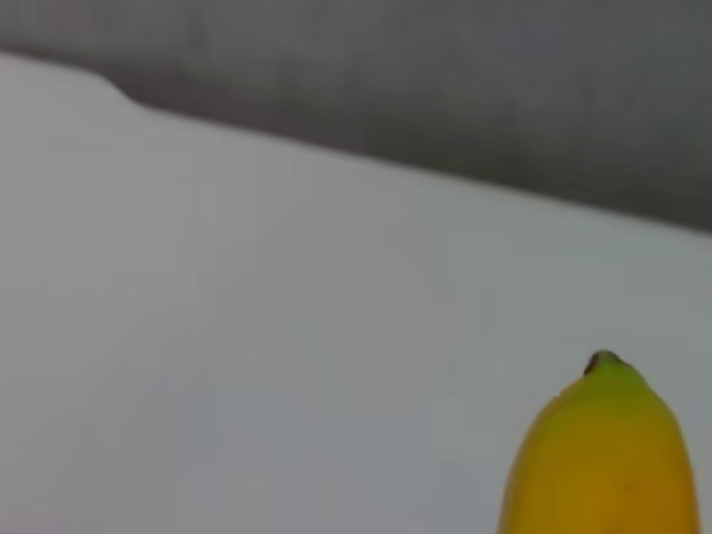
is the point at (189, 510) closer than 300 mm to the camera
No.
Depth order question: does the point at (455, 242) come after the point at (287, 423) going away from the camera?
Yes.
Give me the range from the camera to the point at (311, 80). Give it in mm. Use a full sentence.
Seen from the camera, the point at (311, 80) lies at a depth of 591 mm.
What distance is the point at (708, 61) from the camera at? Give it in mm. Use a full sentence.
The distance from the camera to the point at (708, 61) comes out to 513 mm.
